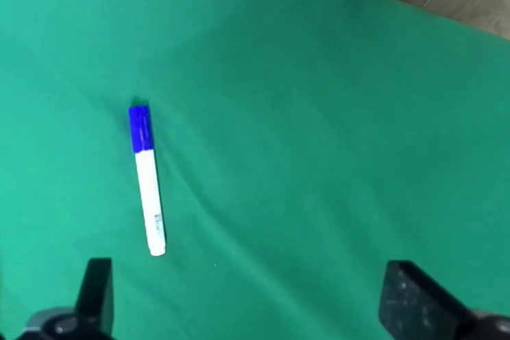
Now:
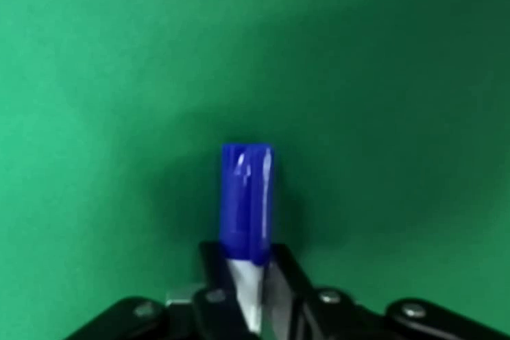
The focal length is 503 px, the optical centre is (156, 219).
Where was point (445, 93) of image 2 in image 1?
[231, 66]
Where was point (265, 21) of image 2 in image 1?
[153, 53]
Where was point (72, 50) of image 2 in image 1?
[84, 79]
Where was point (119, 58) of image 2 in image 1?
[102, 79]
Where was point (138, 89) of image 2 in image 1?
[111, 89]
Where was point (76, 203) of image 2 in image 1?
[96, 138]
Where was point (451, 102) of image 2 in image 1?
[234, 69]
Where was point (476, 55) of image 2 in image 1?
[239, 49]
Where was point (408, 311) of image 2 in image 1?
on the gripper
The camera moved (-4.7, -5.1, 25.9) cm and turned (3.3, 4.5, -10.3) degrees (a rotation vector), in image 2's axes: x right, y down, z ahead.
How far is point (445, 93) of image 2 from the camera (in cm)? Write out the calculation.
In image 1: (231, 66)
Lens distortion: small
With the camera's turn undone = (231, 66) rotated by (-3.3, -4.5, 10.3) degrees = (213, 110)
Disparity in x = 213 - 445 = -232 px
Pixels from centre = 213 - 156 = 57 px
Depth = (focal length * move right - pixels from centre * move ahead) / disparity = (503 * (-4.7) - 57 * 25.9) / (-232) = (-2364.1 - 1476.3) / (-232) = -3840.4 / (-232) = 16.6 cm
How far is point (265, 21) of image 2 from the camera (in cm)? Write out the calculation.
In image 1: (153, 53)
Lens distortion: small
With the camera's turn undone = (153, 53) rotated by (-3.3, -4.5, 10.3) degrees = (141, 83)
Disparity in x = 141 - 265 = -124 px
Pixels from centre = 141 - 156 = -15 px
Depth = (focal length * move right - pixels from centre * move ahead) / disparity = (503 * (-4.7) - (-15) * 25.9) / (-124) = (-2364.1 - (-388.5)) / (-124) = -1975.6 / (-124) = 15.9 cm
